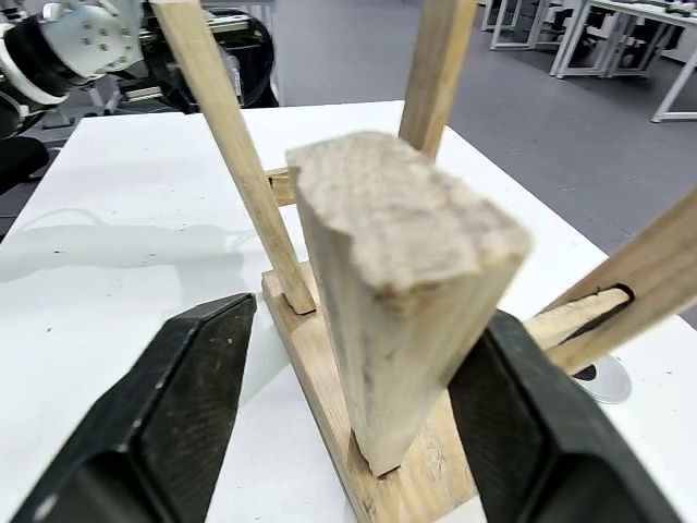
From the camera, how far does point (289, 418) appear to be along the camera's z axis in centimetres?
25.1

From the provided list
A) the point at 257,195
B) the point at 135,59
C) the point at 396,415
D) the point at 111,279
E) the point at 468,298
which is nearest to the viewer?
the point at 468,298

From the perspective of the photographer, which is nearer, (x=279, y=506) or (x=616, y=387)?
(x=279, y=506)

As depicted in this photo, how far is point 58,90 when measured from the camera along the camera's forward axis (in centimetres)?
27.8

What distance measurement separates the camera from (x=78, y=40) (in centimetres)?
24.8

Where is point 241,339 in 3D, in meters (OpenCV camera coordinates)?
(-0.029, 0.016, 0.091)

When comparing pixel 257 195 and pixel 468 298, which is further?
pixel 257 195

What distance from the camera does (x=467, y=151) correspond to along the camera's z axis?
23.11 inches

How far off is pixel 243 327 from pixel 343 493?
180 millimetres

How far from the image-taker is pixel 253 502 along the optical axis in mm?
213

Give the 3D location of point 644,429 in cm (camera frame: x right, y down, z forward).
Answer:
(23.4, 11.6, 25.7)

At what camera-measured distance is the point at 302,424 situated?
24.8 centimetres

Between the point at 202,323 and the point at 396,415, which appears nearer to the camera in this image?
the point at 202,323

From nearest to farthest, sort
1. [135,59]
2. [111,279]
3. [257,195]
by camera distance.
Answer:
[257,195], [135,59], [111,279]

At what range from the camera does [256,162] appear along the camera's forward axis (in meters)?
0.170

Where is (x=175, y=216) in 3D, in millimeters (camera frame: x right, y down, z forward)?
(-212, -81, 413)

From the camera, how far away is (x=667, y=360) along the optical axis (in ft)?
0.988

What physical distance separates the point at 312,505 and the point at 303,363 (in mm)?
89

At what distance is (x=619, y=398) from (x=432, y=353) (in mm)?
308

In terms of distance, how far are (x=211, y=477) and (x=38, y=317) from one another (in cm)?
34.2

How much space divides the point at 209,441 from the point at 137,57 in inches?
12.52

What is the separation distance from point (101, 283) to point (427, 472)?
1.121 feet

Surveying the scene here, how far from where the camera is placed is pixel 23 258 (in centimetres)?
35.2
